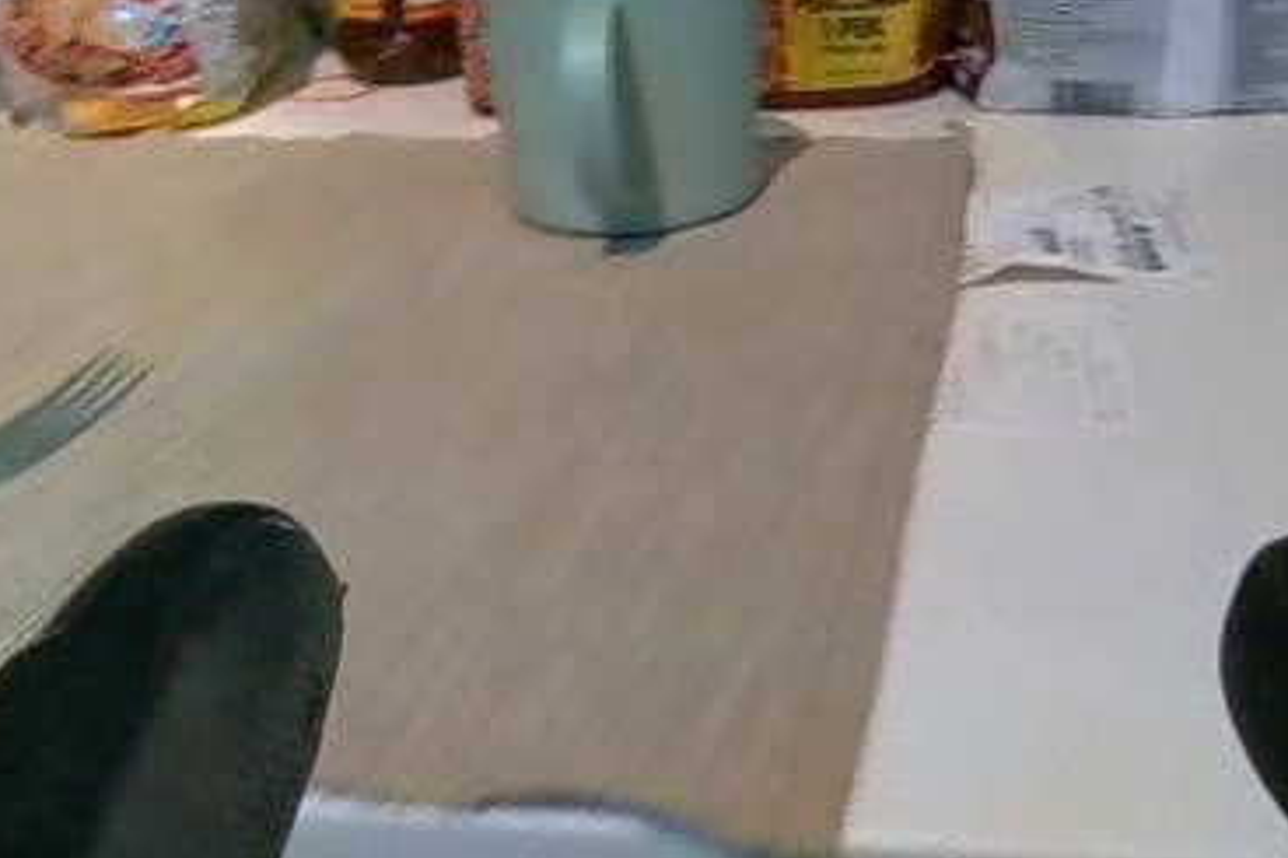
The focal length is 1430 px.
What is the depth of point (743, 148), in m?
0.414
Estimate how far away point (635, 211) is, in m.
0.400
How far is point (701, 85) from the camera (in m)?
0.392
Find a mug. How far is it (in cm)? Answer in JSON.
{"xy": [617, 57], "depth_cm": 37.9}
